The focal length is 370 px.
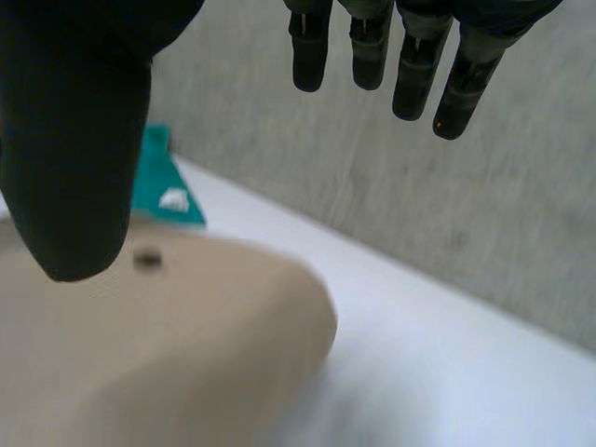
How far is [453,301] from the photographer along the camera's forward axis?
0.520 metres

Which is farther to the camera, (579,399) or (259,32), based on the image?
(259,32)

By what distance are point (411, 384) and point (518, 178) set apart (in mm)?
339

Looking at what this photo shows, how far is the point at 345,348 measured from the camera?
335 millimetres

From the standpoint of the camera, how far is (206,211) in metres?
0.564

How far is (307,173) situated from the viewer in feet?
2.217

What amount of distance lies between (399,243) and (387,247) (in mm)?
20

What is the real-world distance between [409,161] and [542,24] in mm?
236

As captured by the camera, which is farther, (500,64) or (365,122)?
(365,122)

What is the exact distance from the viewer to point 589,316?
47.4 cm

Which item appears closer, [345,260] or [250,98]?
[345,260]

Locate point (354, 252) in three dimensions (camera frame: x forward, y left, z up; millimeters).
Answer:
(591, -96, -52)

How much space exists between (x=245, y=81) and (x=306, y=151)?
0.199 meters

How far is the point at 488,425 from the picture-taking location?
0.292 metres

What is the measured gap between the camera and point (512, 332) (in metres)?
0.475

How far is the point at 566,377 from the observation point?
403 millimetres

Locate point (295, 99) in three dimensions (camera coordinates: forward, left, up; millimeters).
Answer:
(669, -2, 221)

